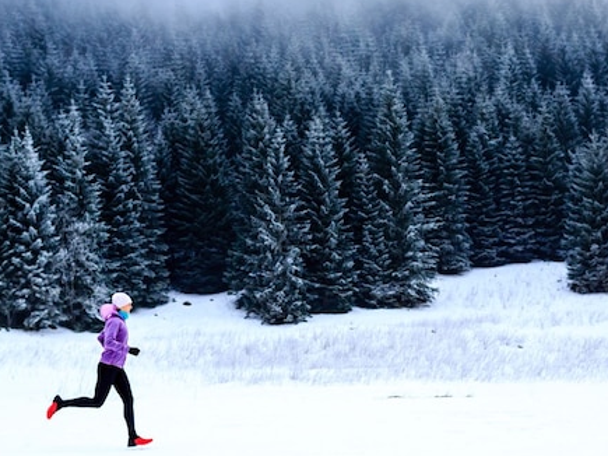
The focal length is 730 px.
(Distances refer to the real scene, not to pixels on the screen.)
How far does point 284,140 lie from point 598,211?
2168 cm

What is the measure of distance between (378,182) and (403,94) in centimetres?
2973

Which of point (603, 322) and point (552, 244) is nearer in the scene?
point (603, 322)

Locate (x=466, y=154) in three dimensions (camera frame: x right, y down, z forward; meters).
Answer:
(13.27, -5.95, 60.10)

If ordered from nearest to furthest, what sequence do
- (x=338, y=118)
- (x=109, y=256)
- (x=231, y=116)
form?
(x=109, y=256)
(x=338, y=118)
(x=231, y=116)

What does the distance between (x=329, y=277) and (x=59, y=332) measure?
53.5 feet

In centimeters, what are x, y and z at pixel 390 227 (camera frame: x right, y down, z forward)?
(568, -3, 4777)

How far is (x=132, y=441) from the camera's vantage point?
9.25m

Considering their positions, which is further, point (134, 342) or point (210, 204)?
point (210, 204)

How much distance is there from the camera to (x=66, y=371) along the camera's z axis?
2181cm

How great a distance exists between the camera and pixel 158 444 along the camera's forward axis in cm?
951

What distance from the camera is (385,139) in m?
51.4

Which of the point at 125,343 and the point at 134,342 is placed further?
the point at 134,342

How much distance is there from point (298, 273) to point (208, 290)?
9.44 m

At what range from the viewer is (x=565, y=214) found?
59.2 m

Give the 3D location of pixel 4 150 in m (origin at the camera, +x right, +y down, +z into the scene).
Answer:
(-17.26, -4.43, 43.04)

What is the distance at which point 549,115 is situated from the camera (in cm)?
6425

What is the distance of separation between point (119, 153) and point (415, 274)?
20639 mm

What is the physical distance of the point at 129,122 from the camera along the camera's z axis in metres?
50.9

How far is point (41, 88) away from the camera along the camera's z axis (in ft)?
247

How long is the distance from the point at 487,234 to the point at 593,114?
2674 cm

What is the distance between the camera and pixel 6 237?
40.1m

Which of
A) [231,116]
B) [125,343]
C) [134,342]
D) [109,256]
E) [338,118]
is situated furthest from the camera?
[231,116]
